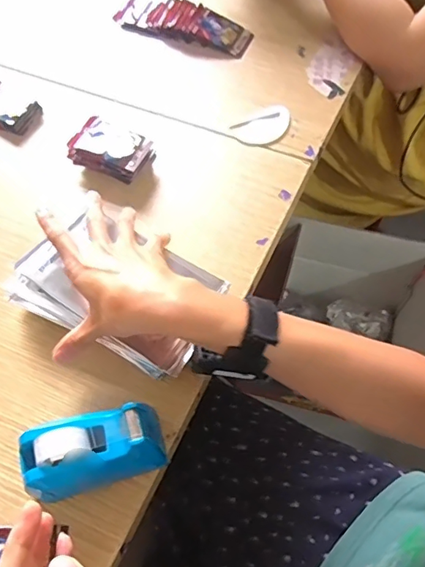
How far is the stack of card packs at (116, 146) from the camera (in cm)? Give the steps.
Endpoints: (74, 135), (145, 164)
True span: about 8.8 cm
Span in pixels = sqrt((145 - 74)^2 + (164 - 135)^2) = 77 px
Focal length: about 490 px
Depth = focal length * true span / span in pixels = 490 * 8.8 / 77 = 56.0 cm
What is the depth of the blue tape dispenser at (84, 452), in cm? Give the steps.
Endpoints: (20, 471), (162, 429)
True span: about 12.2 cm
Span in pixels = sqrt((162 - 20)^2 + (471 - 429)^2) = 148 px
Depth = focal length * true span / span in pixels = 490 * 12.2 / 148 = 40.4 cm
